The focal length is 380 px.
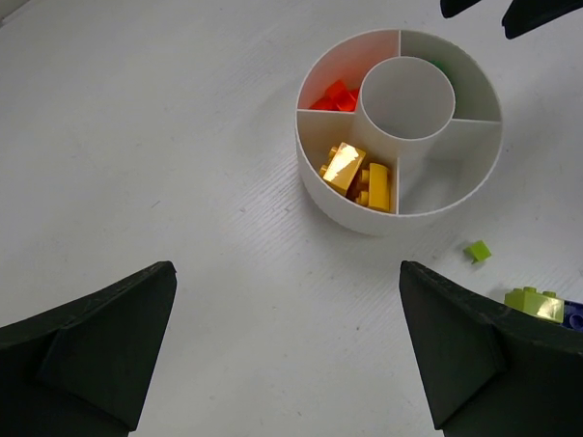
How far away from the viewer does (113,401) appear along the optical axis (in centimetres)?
10.2

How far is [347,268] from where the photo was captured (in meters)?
0.34

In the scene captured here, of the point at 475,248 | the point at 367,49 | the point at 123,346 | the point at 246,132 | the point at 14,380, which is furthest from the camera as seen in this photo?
the point at 246,132

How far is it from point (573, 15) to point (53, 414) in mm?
534

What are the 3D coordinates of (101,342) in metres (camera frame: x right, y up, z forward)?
(-0.049, -0.032, 0.096)

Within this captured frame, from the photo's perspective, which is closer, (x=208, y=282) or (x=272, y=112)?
(x=208, y=282)

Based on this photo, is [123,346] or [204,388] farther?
[204,388]

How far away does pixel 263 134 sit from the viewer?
371 mm

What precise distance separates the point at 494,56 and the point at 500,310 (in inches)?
15.09

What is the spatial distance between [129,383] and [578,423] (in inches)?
4.33

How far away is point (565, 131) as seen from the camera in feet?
1.19

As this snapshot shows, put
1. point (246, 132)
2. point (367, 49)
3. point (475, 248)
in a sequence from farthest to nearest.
point (246, 132)
point (475, 248)
point (367, 49)

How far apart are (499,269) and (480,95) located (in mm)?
153

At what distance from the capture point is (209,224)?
13.74 inches

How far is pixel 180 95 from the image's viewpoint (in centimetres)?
38.5

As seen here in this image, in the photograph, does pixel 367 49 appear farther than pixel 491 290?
No

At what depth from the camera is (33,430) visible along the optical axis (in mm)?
73

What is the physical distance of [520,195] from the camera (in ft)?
1.14

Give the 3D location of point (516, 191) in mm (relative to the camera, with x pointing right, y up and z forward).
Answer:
(211, 25, 348)

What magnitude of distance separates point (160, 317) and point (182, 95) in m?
0.30

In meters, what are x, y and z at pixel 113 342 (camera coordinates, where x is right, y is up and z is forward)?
(-0.049, -0.034, 0.103)

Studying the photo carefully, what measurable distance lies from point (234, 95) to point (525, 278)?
12.72 inches

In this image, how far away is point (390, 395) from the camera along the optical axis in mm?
306
